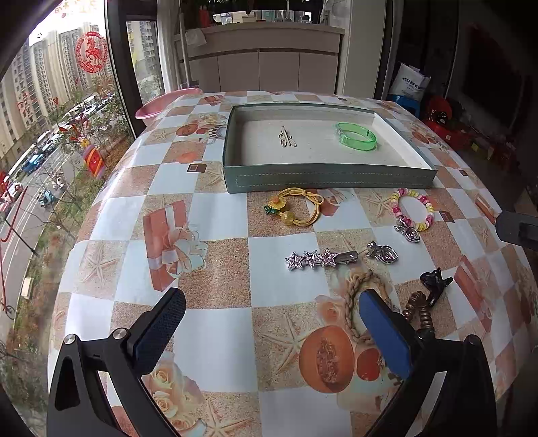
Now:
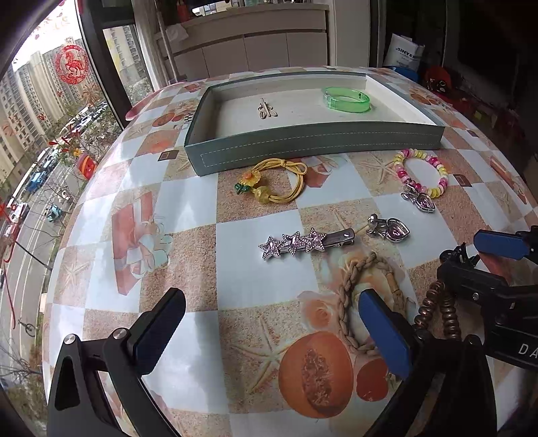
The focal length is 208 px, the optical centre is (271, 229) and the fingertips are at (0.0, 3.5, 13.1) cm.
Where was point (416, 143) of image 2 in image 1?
[411, 183]
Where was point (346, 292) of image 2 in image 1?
[350, 296]
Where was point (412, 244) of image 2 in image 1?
[399, 266]
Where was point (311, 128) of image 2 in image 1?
[327, 166]
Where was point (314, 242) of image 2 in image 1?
[328, 259]
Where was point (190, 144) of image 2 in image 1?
[227, 166]
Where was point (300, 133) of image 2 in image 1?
[318, 169]
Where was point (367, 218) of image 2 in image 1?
[366, 244]
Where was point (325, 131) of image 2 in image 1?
[338, 169]
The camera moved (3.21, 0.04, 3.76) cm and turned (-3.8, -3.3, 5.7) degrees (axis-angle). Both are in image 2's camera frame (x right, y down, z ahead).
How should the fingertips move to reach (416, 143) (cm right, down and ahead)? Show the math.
Match in image 1: (411, 183)
Lens distortion: too large to triangulate
Depth ≈ 17.9 cm
Right of the camera ≈ 16.6 cm
Down from the camera ≈ -9.8 cm
From the fingertips = (right, down, depth) − fingertips = (16.6, -9.8, 17.9) − (0.0, 3.5, 13.1) = (16.6, -13.3, 4.8) cm
Between the fingers? no
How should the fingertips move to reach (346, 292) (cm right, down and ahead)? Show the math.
Match in image 1: (350, 296)
Lens distortion: too large to triangulate
Depth ≈ 11.3 cm
Right of the camera ≈ 4.4 cm
Down from the camera ≈ 3.7 cm
From the fingertips = (right, down, depth) − fingertips = (4.4, 3.7, 11.3) − (0.0, 3.5, 13.1) = (4.4, 0.2, -1.8) cm
Between the fingers? maybe
